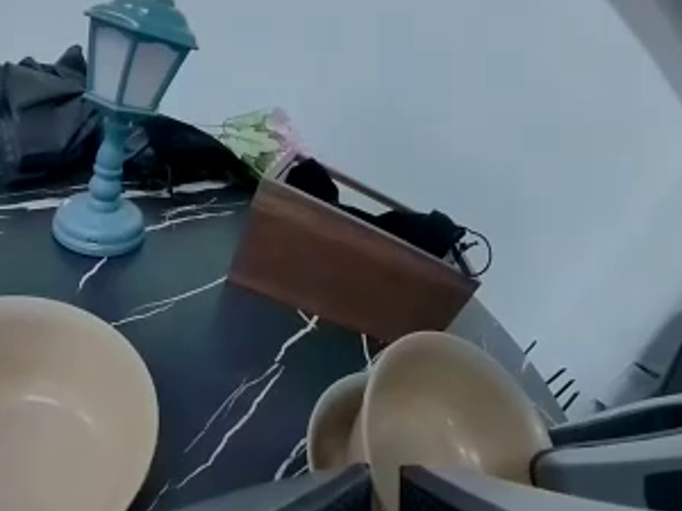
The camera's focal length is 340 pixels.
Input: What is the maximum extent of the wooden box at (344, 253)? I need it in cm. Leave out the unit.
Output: 19.4
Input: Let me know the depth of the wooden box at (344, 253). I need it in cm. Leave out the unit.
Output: 26.5
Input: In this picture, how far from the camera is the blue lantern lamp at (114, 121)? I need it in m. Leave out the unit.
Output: 0.182
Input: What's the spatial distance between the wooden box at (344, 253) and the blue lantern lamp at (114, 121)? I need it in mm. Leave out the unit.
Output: 194
